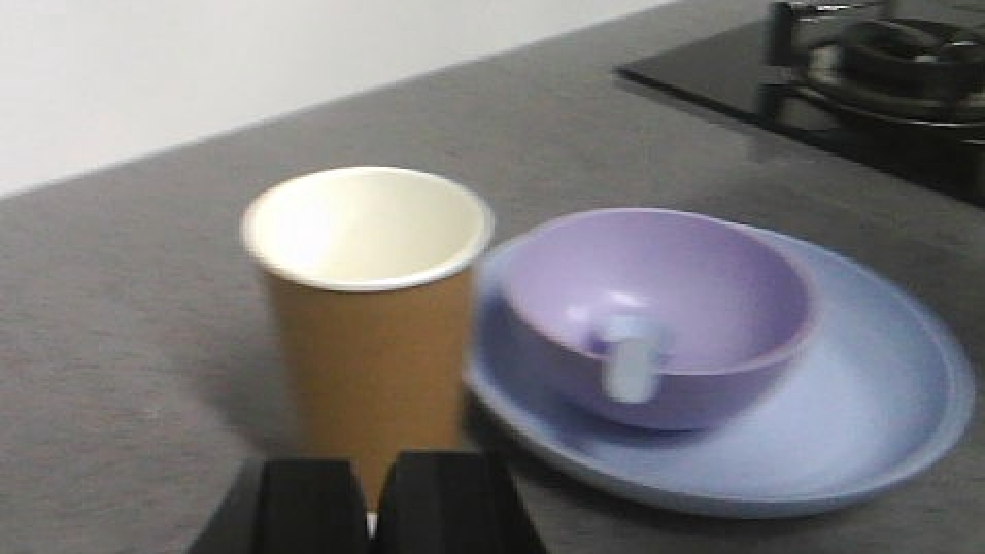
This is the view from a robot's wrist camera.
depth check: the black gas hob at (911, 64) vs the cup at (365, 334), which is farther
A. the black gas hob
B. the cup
A.

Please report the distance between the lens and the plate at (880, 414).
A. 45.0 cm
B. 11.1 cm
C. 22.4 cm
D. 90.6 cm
A.

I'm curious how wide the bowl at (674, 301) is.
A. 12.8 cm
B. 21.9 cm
A.

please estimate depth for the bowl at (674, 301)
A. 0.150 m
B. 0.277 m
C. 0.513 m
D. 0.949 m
C.

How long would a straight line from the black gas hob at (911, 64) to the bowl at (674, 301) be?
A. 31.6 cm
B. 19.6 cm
A.

